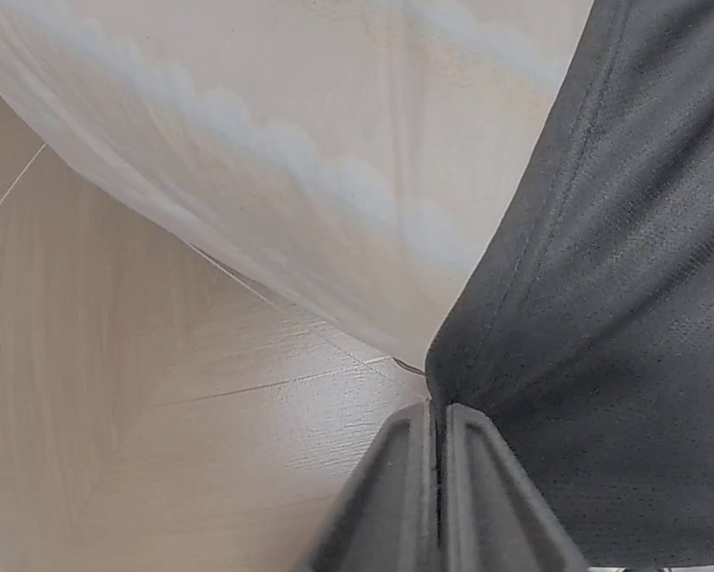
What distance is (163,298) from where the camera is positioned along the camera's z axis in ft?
1.876

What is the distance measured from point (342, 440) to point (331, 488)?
0.060 meters

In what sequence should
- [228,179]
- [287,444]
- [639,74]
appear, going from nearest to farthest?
1. [639,74]
2. [228,179]
3. [287,444]

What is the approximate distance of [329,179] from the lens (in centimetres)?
14.5

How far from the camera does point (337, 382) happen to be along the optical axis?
54.0 centimetres

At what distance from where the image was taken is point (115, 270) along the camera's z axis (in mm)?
583

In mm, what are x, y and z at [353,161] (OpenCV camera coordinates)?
(-2, -40, 141)

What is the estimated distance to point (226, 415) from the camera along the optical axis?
54.4 cm

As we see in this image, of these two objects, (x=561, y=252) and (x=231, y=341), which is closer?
(x=561, y=252)

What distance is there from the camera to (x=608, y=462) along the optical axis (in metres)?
0.113

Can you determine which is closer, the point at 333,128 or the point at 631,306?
the point at 631,306

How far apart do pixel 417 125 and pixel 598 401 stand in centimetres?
10.0

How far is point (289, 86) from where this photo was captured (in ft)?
0.477

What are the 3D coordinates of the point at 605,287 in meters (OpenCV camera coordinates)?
(0.068, 0.002, 0.114)

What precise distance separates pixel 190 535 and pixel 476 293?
56.0 cm

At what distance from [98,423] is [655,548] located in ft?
2.014

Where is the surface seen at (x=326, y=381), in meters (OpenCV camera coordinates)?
(-0.037, 0.112, 0.541)

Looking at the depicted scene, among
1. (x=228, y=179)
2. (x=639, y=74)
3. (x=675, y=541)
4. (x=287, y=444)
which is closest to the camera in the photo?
(x=675, y=541)

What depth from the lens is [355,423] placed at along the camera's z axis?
0.533 meters

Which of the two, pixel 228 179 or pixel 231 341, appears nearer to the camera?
pixel 228 179

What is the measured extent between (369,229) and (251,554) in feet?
1.712

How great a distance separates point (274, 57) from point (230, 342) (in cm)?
45.3

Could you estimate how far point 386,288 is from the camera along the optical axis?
15.7cm
